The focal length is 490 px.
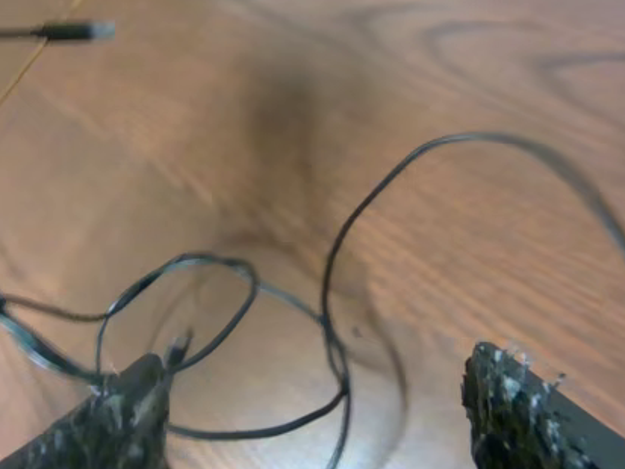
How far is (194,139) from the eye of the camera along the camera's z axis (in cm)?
54.6

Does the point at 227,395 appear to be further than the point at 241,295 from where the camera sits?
No

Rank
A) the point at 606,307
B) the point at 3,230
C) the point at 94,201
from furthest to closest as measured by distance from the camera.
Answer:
1. the point at 3,230
2. the point at 94,201
3. the point at 606,307

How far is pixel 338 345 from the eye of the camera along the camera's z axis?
15.39 inches

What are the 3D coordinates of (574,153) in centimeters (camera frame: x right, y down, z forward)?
(19.8, -6.1, 37.1)

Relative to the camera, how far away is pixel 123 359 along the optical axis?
47.3cm

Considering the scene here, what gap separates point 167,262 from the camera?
0.49 meters

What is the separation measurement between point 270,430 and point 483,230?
8.93 inches

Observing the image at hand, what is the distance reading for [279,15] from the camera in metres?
0.57

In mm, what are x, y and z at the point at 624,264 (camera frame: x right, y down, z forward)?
(209, 20, 331)

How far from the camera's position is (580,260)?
34.2 centimetres

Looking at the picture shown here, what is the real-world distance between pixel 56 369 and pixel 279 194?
0.961 feet

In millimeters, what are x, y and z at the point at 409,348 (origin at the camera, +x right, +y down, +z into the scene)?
(72, 85, 368)

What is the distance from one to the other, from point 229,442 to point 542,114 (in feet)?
1.20

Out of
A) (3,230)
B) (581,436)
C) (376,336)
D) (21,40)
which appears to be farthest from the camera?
(21,40)

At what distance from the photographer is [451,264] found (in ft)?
1.24

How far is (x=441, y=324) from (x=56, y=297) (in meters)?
0.42

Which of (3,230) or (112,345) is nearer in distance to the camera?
(112,345)

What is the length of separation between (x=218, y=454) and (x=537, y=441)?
1.225ft

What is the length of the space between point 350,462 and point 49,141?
1.895 feet

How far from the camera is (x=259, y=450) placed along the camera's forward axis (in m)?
0.39

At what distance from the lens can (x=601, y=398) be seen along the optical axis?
31.0cm

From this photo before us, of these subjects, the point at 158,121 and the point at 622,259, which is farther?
the point at 158,121
